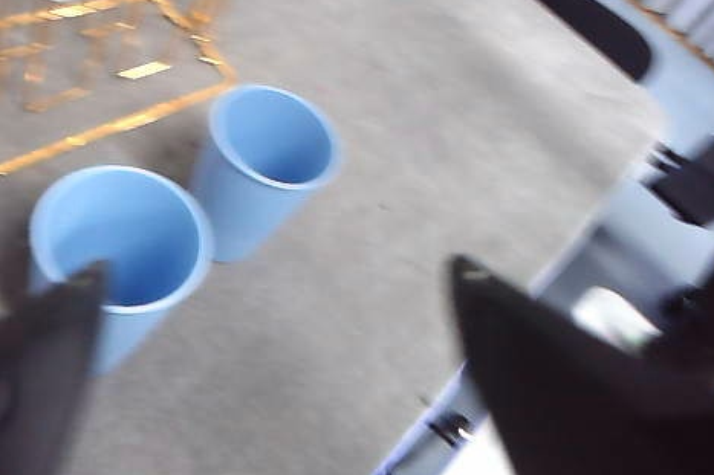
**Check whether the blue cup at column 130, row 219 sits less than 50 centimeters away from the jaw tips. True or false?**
true

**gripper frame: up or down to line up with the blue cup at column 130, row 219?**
down

